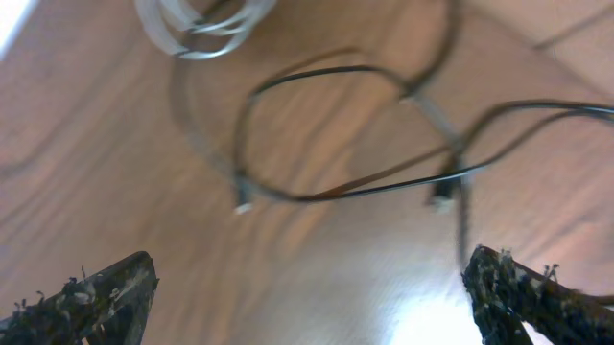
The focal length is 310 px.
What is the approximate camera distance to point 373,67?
10.66 inches

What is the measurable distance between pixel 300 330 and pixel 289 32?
271 millimetres

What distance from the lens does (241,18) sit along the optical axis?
0.284 metres

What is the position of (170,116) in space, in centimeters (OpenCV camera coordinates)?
(-12.7, -5.2, 29.4)

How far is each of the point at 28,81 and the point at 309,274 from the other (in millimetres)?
338

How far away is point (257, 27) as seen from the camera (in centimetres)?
28.2

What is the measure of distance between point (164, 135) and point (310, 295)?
0.663 ft

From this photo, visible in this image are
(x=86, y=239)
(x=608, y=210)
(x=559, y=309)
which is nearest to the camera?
(x=559, y=309)

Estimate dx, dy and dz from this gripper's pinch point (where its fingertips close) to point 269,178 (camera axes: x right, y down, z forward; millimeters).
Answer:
(-32, -28, 189)

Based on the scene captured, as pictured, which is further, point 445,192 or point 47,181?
point 47,181

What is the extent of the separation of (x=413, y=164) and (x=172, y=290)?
0.830ft

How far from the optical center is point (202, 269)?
0.961ft

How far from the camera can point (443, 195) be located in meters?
0.266

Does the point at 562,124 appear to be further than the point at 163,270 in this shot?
No

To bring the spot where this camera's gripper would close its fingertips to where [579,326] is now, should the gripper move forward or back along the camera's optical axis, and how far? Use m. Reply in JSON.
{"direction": "back", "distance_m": 0.038}

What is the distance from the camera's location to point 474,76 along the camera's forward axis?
0.261 meters

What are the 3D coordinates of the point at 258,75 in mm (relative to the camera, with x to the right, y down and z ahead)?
(-41, -87, 283)

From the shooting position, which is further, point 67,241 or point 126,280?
point 67,241

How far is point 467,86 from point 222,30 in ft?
0.733

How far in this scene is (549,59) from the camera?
25.4 centimetres

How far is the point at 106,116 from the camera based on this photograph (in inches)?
11.87

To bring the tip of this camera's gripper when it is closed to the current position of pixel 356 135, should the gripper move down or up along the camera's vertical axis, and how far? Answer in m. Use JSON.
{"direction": "up", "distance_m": 0.066}

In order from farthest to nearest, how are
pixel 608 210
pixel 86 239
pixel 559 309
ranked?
pixel 86 239 → pixel 608 210 → pixel 559 309

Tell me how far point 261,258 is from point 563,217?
0.260m

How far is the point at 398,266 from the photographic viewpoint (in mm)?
272

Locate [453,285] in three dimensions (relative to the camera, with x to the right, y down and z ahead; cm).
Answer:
(12.9, 9.8, 26.7)

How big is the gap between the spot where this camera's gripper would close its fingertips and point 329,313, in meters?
0.209
